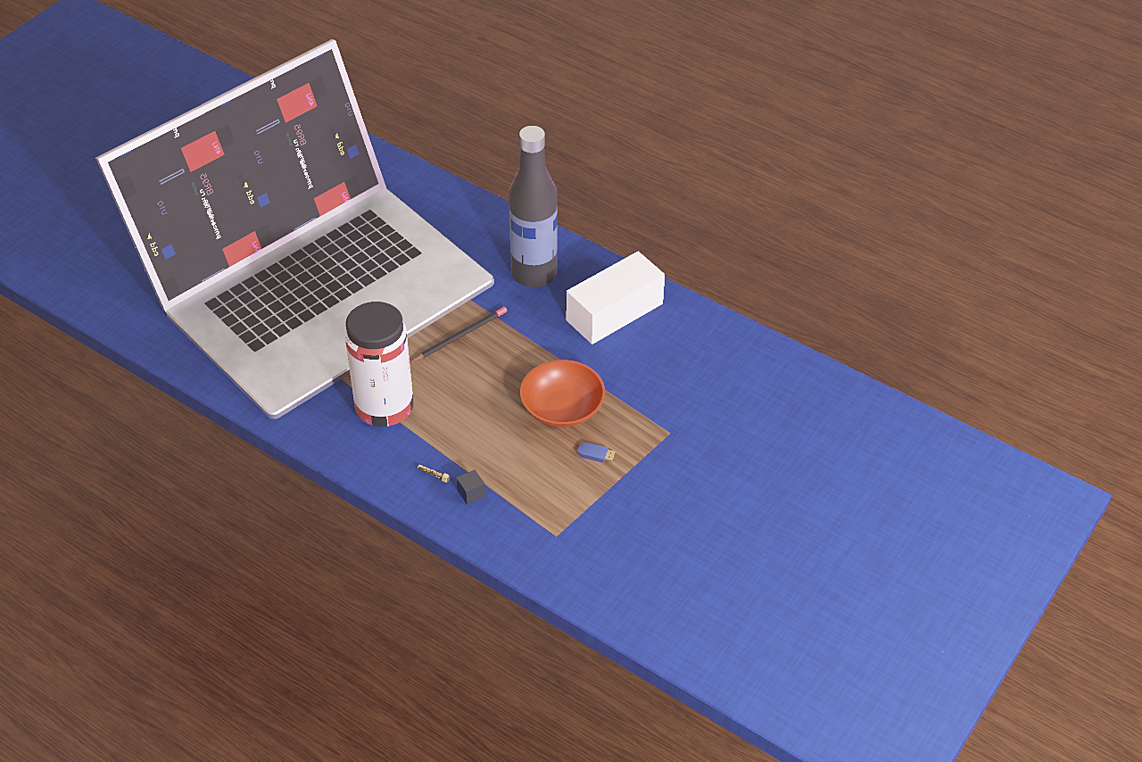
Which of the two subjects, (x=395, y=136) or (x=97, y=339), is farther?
(x=395, y=136)

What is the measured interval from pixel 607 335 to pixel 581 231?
1024 millimetres

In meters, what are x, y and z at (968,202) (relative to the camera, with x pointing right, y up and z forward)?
(0.755, 0.338, 3.129)

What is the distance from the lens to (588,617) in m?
1.80

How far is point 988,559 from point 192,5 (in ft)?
7.66

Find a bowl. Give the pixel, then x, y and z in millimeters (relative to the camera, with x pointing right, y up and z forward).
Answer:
(562, 393), at (-10, -15, 2002)

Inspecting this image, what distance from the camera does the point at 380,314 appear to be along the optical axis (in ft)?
6.18

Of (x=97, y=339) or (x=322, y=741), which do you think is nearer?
(x=97, y=339)

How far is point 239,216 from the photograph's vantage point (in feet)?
6.92

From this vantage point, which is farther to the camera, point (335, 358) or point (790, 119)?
point (790, 119)

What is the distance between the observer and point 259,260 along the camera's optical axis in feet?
7.02

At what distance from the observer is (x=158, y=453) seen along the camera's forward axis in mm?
2715

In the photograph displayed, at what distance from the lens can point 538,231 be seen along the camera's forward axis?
205.4cm

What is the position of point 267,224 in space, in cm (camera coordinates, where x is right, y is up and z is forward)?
(-39.4, 20.3, 213.6)

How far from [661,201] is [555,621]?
4.791 ft

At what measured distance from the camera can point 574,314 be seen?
6.768 feet

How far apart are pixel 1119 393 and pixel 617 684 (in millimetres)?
1040

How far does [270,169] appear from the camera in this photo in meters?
2.12

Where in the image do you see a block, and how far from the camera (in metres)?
(471, 486), 1.882 metres
